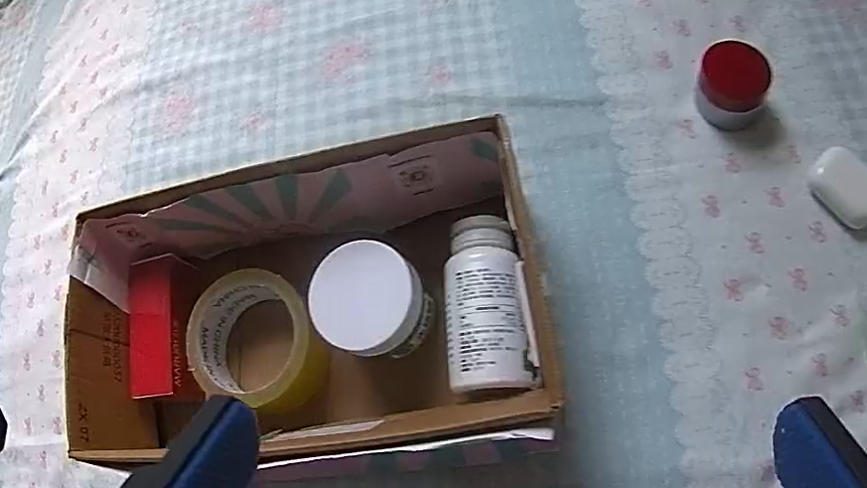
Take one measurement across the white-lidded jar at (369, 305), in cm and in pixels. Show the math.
Real size ≈ 6.7 cm
Edge pixels: (354, 353), (389, 246)
Size in pixels = sqrt((389 - 354)^2 + (353 - 246)^2) = 113 px
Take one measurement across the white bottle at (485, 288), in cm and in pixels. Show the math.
Real size ≈ 10.9 cm
Edge pixels: (480, 215), (493, 390)
Size in pixels = sqrt((493 - 480)^2 + (390 - 215)^2) = 175 px
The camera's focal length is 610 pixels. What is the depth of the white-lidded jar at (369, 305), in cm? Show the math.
Depth = focal length * real size / size in pixels = 610 * 6.7 / 113 = 36.2 cm
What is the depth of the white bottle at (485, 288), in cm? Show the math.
Depth = focal length * real size / size in pixels = 610 * 10.9 / 175 = 38.0 cm
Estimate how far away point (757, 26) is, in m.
0.448
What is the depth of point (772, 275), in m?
0.384
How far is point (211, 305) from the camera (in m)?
0.383
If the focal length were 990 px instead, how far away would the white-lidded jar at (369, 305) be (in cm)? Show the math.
Depth = focal length * real size / size in pixels = 990 * 6.7 / 113 = 58.7 cm
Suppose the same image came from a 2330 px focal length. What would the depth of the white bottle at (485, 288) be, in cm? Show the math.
Depth = focal length * real size / size in pixels = 2330 * 10.9 / 175 = 145.1 cm
